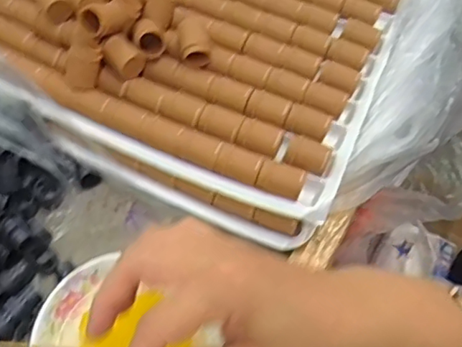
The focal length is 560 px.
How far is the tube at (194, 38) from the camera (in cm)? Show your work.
Opposite edges: (190, 16), (198, 67)
True size: about 4.5 cm
Size in pixels = sqrt((198 - 190)^2 + (67 - 16)^2) = 52 px
Depth = focal length * true size / size in pixels = 560 * 4.5 / 52 = 48.5 cm
